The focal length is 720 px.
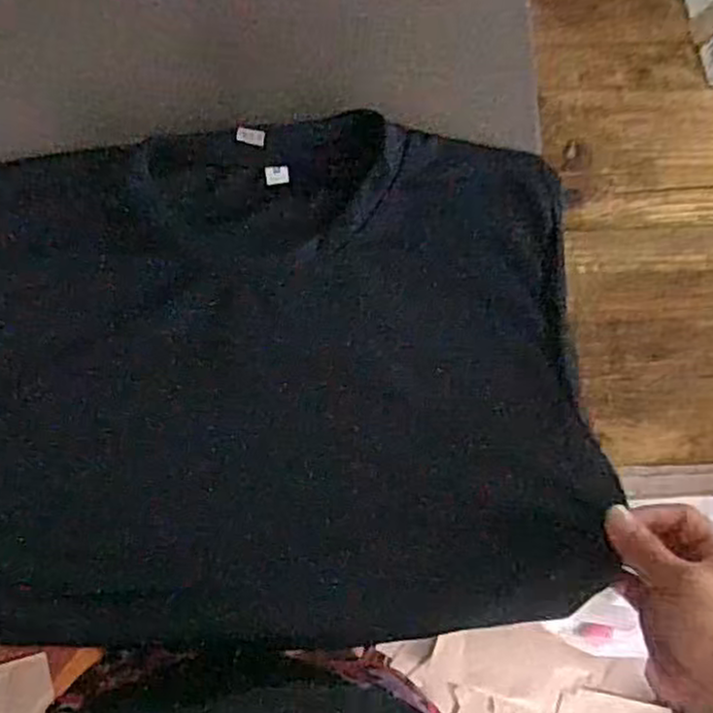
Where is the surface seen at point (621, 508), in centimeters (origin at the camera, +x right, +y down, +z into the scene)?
(16.2, 9.6, 47.0)

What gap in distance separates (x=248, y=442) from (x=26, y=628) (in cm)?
20.1

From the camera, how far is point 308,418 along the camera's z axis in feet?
1.744

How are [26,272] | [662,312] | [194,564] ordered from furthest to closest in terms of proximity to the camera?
[662,312], [194,564], [26,272]

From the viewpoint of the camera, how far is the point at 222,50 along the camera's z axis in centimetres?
52.1

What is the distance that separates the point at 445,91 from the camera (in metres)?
0.543

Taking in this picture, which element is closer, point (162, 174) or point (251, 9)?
point (162, 174)

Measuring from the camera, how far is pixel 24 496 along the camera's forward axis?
0.459 metres

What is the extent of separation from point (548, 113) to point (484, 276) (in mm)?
264

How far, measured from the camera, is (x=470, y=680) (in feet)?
4.355

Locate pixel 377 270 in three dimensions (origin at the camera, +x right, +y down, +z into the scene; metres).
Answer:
(0.012, -0.059, 0.516)

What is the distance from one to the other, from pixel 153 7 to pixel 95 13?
0.140ft

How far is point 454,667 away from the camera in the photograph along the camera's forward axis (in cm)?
132.0

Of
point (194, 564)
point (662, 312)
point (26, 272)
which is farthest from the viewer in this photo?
point (662, 312)

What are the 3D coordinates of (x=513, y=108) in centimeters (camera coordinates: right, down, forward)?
(10.9, -17.6, 54.9)

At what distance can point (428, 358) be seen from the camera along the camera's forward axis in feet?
1.741

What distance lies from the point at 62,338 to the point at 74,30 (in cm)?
22.2

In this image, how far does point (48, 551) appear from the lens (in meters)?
0.464

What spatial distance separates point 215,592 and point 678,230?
519 millimetres

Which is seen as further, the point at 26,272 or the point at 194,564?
the point at 194,564

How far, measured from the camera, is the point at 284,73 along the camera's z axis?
1.703 ft

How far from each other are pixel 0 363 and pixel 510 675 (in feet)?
3.843

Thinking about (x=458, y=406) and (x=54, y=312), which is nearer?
(x=54, y=312)
